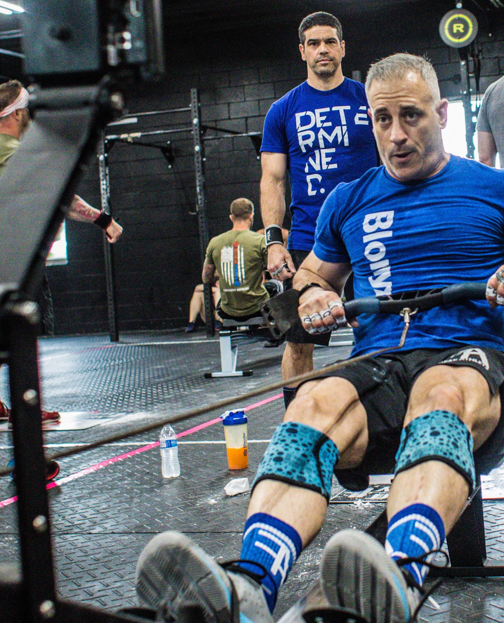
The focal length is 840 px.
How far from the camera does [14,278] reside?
68cm

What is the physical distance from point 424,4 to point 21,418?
10.9m

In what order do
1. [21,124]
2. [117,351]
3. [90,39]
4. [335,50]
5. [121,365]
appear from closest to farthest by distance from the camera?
[90,39] < [335,50] < [21,124] < [121,365] < [117,351]

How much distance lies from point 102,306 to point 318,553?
33.6ft

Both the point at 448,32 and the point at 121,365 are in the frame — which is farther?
the point at 448,32

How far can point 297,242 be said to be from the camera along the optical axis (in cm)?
310

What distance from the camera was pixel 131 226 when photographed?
1165 cm

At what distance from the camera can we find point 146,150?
11562 mm

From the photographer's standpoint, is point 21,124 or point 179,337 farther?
point 179,337

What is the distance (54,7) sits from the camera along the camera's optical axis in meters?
0.79

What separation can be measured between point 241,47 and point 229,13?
534 mm

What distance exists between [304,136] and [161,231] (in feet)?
28.2

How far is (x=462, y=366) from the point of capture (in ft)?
4.87

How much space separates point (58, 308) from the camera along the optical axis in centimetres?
1212

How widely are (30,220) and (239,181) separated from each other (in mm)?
10546

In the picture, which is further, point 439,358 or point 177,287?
point 177,287

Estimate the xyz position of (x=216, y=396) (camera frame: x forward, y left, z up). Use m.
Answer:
(4.66, 0.20, -0.48)

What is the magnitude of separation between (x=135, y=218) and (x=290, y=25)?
3282mm

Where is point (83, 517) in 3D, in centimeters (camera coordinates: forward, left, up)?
(252, 51, -62)

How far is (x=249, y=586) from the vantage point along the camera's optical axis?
42.1 inches

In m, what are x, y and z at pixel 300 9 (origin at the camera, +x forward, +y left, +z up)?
(10.88, -0.63, 3.87)

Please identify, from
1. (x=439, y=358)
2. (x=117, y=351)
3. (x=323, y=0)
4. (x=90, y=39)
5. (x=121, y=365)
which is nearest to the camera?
(x=90, y=39)

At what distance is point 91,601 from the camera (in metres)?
1.78
